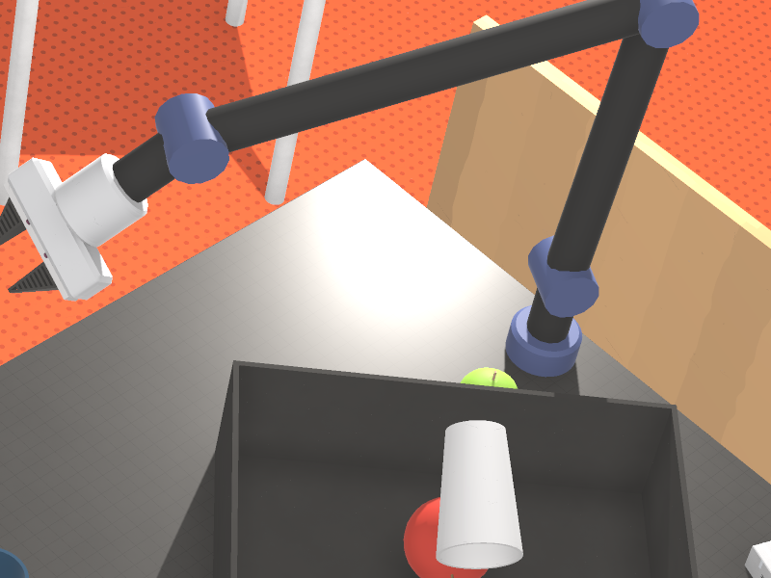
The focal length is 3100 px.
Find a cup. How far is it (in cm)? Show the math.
Position in the image: (477, 499)
Opposite edges: (479, 420), (479, 568)
Apparent size = 568 - 420 = 148 px
True size ≈ 12.9 cm
Distance = focal length × true size / apparent size = 3100 × 12.9 / 148 = 270.2 cm
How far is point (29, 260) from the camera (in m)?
4.183
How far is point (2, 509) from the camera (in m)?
2.711
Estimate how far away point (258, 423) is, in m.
2.770
